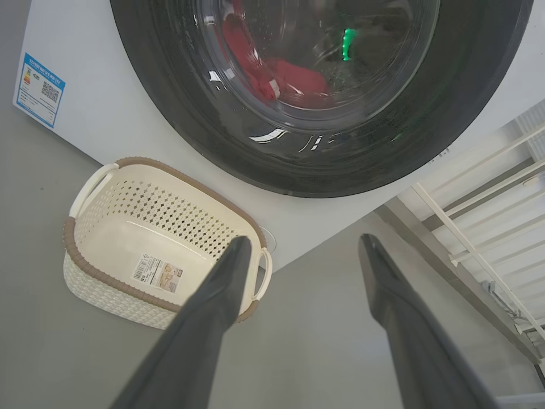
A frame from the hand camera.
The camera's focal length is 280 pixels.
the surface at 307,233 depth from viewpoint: 55.9 centimeters
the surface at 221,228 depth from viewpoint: 56.5 centimeters
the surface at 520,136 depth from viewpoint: 108.6 centimeters
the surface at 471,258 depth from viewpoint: 150.2 centimeters
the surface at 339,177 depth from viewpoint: 40.8 centimeters
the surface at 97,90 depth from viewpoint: 44.5 centimeters
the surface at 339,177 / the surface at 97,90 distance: 39.9 centimeters
